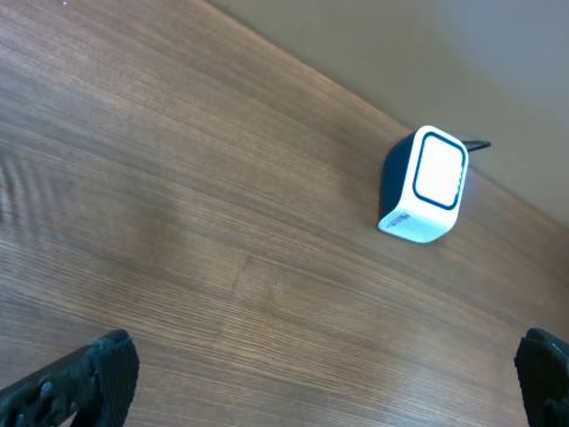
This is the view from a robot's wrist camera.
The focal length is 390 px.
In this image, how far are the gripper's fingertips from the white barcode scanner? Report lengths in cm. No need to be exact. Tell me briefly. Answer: approx 39 cm
